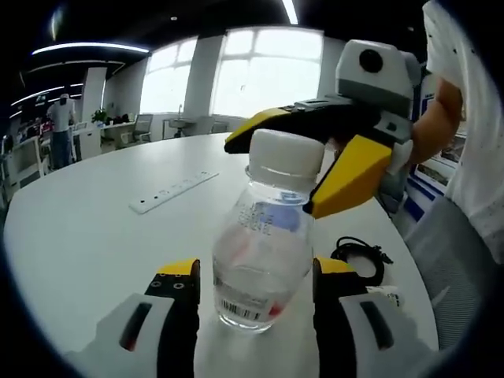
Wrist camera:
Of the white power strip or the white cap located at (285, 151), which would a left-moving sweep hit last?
the white power strip

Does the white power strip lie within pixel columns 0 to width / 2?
yes

